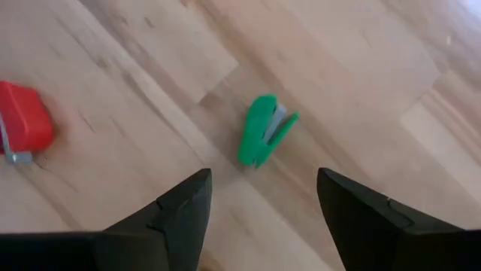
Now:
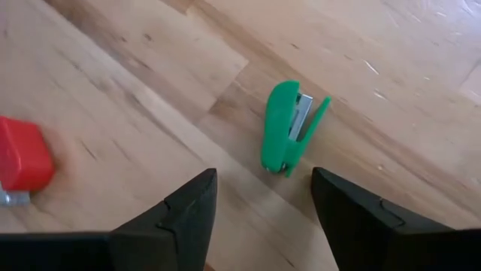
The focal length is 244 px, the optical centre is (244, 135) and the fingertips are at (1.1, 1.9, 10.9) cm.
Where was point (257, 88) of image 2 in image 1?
[242, 90]
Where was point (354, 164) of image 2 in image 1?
[308, 165]
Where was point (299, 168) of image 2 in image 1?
[266, 163]
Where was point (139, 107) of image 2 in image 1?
[136, 89]
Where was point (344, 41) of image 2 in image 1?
[322, 62]
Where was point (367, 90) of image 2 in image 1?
[334, 107]
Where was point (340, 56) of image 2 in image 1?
[317, 74]
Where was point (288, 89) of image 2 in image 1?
[267, 102]
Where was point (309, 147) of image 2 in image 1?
[276, 147]
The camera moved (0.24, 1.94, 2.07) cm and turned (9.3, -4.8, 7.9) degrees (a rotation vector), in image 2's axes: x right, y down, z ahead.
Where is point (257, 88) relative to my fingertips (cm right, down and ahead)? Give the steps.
Same point in image 1: (242, 90)
Lens distortion: small
With the camera's turn undone = (242, 90) rotated by (-9.3, 4.8, -7.9) degrees = (259, 129)
Shift in y = 129 − 88 = 41 px
Pixels from centre = 129 − 135 = -6 px
Depth = (focal length × move down − pixels from centre × move ahead) ÷ shift = (244 × 1.94 − (-6) × 2.07) ÷ 41 = (473.36 − (-12.42)) ÷ 41 = 485.78 ÷ 41 = 11.8 cm
Right of the camera = (x − centre x) × depth ÷ focal length = (257 − 244) × 11.8 ÷ 244 = 0.6 cm
Down from the camera = (y − centre y) × depth ÷ focal length = (88 − 135) × 11.8 ÷ 244 = -2.3 cm
Offset = (right, down, depth) − fingertips = (0.6, -2.3, 11.8) − (1.1, 1.9, 10.9) = (-0.5, -4.2, 0.9) cm
Is that point where the fingertips would close? no
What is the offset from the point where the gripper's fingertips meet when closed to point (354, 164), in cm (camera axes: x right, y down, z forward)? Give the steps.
Same point in image 1: (308, 165)
Lens distortion: small
With the camera's turn undone = (308, 165) rotated by (-9.3, 4.8, -7.9) degrees = (339, 196)
Shift in y = 196 − 164 = 32 px
Pixels from centre = 196 − 135 = 61 px
Depth = (focal length × move down − pixels from centre × move ahead) ÷ shift = (244 × 1.94 − 61 × 2.07) ÷ 32 = (473.36 − 126.27) ÷ 32 = 347.09 ÷ 32 = 10.8 cm
Right of the camera = (x − centre x) × depth ÷ focal length = (354 − 244) × 10.8 ÷ 244 = 4.9 cm
Down from the camera = (y − centre y) × depth ÷ focal length = (164 − 135) × 10.8 ÷ 244 = 1.3 cm
Offset = (right, down, depth) − fingertips = (4.9, 1.3, 10.8) − (1.1, 1.9, 10.9) = (3.8, -0.6, -0.1) cm
Is that point where the fingertips would close? maybe
